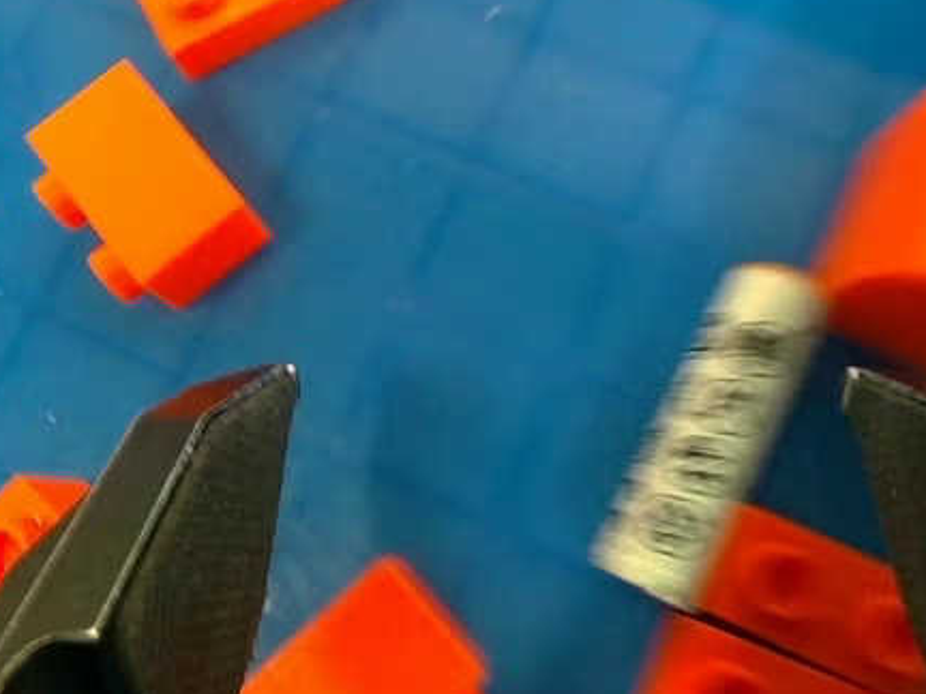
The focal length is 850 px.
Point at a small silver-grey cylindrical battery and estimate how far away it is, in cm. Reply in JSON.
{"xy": [710, 433], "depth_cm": 11.2}
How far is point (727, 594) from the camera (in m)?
0.107
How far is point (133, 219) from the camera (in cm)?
12.0
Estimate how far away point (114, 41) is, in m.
0.145
